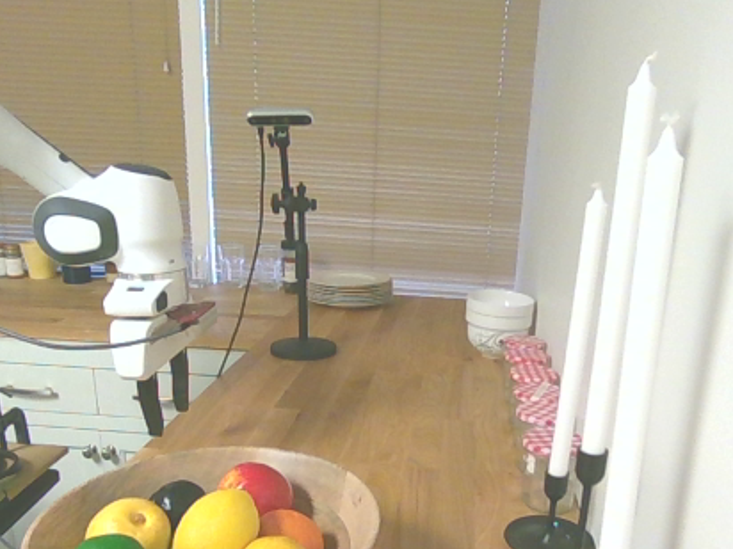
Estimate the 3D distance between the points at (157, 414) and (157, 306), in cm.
15.6
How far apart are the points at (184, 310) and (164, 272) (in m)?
0.11
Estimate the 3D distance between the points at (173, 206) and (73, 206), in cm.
11.4
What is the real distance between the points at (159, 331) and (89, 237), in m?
0.14
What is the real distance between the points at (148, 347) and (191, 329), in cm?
14.1
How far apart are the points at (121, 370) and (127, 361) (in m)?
0.01
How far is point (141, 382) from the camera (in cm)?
90.8
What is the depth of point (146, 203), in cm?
85.2
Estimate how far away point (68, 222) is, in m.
0.84
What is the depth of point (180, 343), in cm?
97.7
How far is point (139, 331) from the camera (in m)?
0.85
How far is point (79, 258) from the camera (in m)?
0.86
